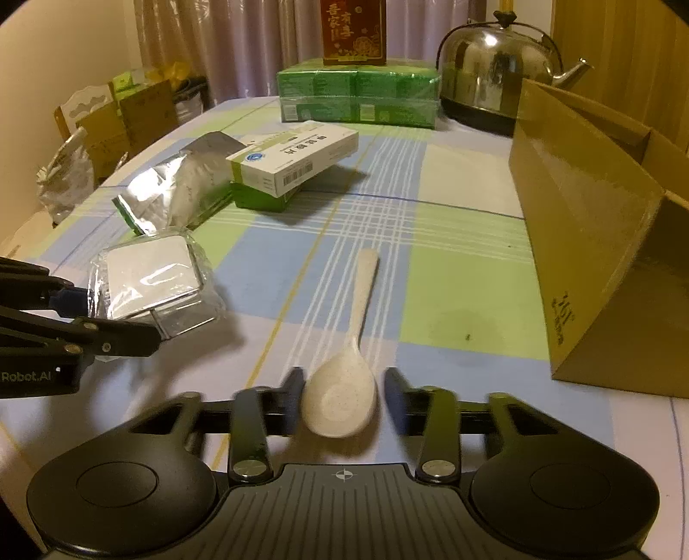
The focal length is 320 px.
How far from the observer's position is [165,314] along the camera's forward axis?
5.92 inches

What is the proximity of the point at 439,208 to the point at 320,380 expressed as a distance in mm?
215

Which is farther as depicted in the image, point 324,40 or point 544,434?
point 324,40

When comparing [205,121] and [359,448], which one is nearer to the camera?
[359,448]

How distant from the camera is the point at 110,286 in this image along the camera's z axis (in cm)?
14.6

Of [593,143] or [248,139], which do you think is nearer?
[593,143]

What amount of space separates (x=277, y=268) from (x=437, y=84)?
39.0cm

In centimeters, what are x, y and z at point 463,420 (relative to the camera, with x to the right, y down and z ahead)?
(3.5, 3.6, 8.4)

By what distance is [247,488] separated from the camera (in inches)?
1.93

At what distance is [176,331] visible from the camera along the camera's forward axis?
159mm

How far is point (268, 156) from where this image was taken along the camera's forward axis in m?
0.258

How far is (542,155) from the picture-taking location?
22.3 centimetres

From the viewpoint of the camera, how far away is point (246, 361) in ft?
0.584

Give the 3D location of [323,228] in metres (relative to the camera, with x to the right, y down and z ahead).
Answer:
(-0.017, -0.059, 0.269)

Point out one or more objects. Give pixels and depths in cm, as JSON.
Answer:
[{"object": "cream spoon", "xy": [344, 387], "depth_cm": 14.3}]

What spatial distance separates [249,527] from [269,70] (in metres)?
1.625

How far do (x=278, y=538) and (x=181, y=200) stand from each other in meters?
0.295

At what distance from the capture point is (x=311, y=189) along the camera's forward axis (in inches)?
12.52
